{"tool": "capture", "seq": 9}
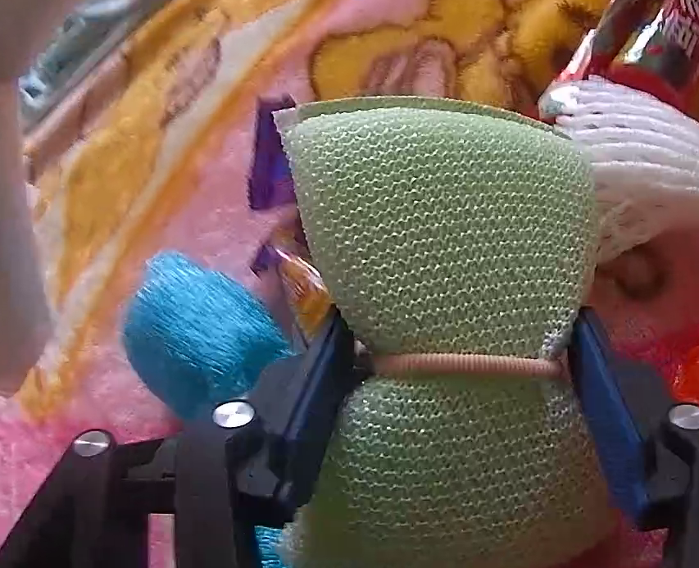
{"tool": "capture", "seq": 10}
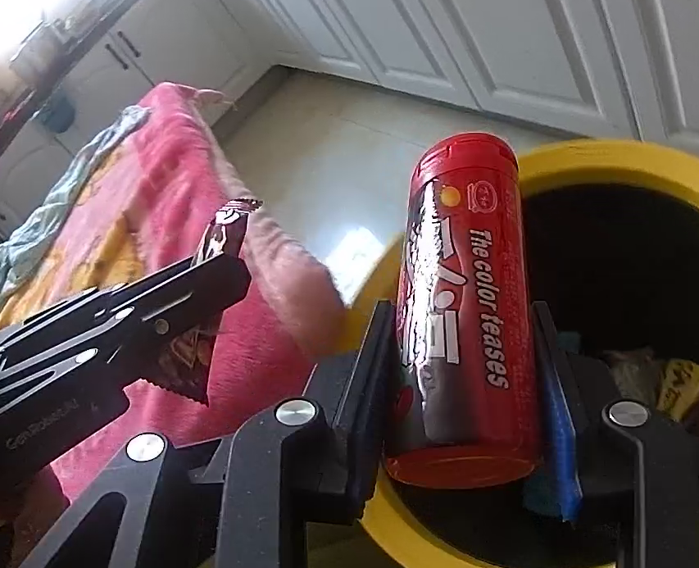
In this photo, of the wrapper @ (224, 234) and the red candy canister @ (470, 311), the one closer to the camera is the red candy canister.
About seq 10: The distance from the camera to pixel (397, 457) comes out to 10 centimetres.
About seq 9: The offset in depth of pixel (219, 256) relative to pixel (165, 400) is 5 centimetres.
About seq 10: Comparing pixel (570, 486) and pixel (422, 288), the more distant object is pixel (422, 288).
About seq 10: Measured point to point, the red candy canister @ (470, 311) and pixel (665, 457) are 5 centimetres apart.
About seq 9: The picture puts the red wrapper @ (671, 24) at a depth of 14 centimetres.
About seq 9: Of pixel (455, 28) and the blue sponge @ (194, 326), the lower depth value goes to the blue sponge @ (194, 326).
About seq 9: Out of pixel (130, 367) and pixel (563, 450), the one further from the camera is pixel (130, 367).
